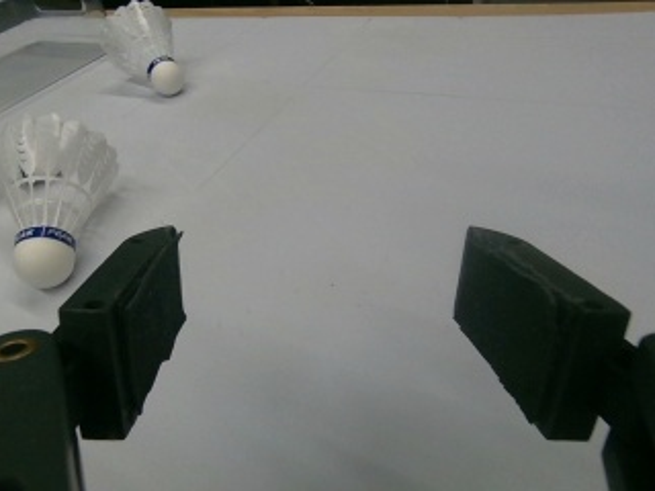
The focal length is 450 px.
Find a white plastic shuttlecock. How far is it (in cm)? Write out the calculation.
Location: (138, 25)
Edges: (126, 70), (171, 25)
Span in the image = √((171 - 126)² + (70 - 25)²) = 64 px
Real span ≈ 5.2 cm
Depth = focal length × real span / span in the image = 450 × 5.2 / 64 = 36.6 cm
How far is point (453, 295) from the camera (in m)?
0.171
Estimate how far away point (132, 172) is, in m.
0.273
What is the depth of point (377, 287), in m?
0.179
